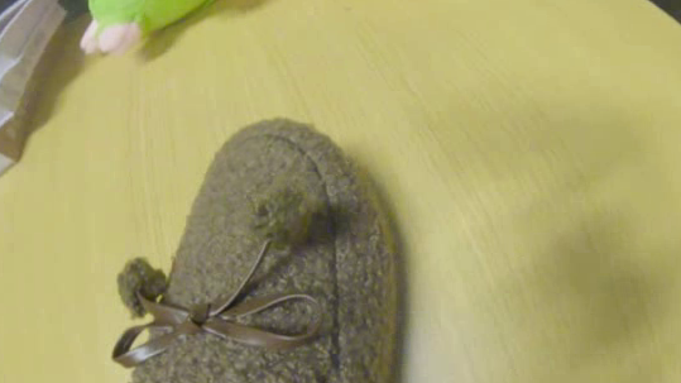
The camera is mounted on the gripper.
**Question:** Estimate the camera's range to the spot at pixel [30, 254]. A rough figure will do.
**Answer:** about 27 cm

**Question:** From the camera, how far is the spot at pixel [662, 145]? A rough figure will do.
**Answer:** about 19 cm

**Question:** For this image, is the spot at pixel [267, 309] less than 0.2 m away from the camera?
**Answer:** yes

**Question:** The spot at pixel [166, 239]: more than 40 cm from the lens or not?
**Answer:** no

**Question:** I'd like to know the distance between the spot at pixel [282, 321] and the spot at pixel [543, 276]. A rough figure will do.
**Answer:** about 12 cm

